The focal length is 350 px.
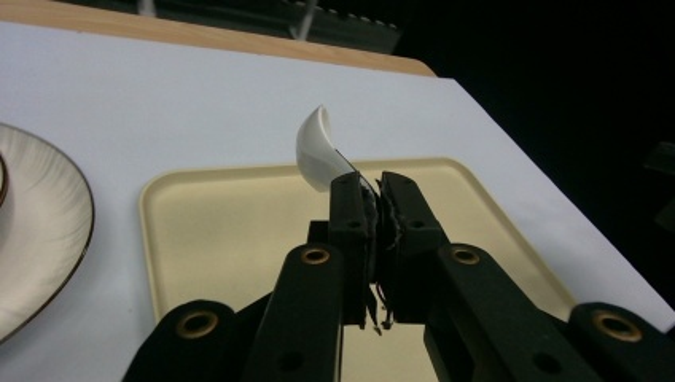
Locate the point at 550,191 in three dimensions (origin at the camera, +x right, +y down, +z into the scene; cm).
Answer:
(32.2, 0.2, 51.5)

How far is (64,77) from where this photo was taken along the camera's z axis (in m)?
0.310

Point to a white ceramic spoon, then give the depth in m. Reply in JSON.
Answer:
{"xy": [320, 150], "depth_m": 0.157}

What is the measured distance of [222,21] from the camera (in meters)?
1.697

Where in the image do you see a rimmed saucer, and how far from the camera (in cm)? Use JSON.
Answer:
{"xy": [40, 239], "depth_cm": 20.9}

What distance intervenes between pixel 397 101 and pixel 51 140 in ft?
1.378

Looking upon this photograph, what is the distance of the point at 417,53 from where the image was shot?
4.692 ft

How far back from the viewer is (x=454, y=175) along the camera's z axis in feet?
1.450

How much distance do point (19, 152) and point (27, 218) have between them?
0.048 m

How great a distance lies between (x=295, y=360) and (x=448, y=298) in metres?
0.033

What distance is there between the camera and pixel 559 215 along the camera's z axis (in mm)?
478

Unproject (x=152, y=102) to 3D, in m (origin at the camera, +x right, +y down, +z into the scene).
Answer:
(-0.178, -0.085, 0.331)

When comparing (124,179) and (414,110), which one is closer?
(124,179)

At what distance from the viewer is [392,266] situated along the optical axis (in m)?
0.082

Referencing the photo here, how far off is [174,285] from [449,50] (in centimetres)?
131.3

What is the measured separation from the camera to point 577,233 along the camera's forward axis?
0.467m

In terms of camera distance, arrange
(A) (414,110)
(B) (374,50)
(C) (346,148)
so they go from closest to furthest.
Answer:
(C) (346,148)
(A) (414,110)
(B) (374,50)

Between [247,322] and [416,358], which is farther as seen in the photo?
[416,358]

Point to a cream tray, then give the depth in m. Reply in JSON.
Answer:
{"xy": [207, 239], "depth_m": 0.258}

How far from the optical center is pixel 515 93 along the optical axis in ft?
3.403
